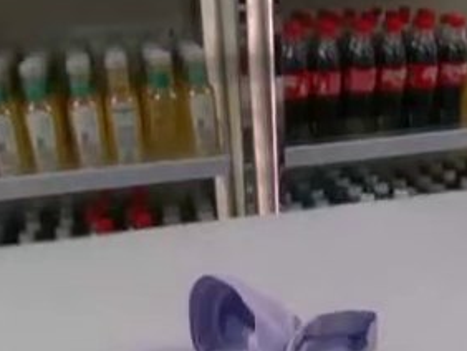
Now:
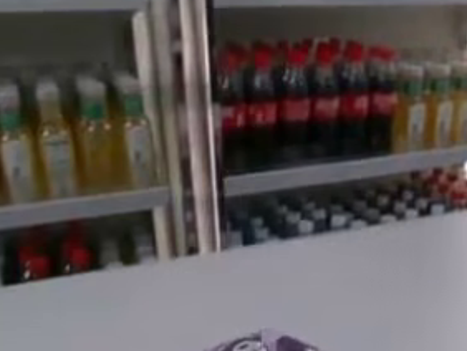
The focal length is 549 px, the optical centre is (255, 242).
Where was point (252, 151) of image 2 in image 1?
[314, 122]
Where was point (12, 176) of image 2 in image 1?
[81, 141]
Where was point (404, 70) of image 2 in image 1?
out of view
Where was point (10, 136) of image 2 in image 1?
[81, 103]
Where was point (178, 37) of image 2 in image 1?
[243, 5]
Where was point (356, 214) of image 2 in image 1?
[420, 189]
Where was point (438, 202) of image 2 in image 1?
out of view
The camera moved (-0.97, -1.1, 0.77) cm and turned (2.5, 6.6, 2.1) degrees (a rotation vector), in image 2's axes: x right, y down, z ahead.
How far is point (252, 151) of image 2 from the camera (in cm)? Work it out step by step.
Same point in image 1: (314, 122)
Lens distortion: small
With the camera's turn undone = (314, 122) rotated by (-2.5, -6.6, -2.1) degrees = (246, 147)
Parallax in x = 246 − 252 = -6 px, too small to triangulate
Depth ≈ 112.2 cm
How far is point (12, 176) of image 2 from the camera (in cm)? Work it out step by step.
Same point in image 1: (81, 141)
Lens distortion: small
With the camera's turn undone = (81, 141) rotated by (-2.5, -6.6, -2.1) degrees = (7, 169)
Parallax in y = 169 − 176 = -7 px, too small to triangulate
Depth ≈ 96.3 cm
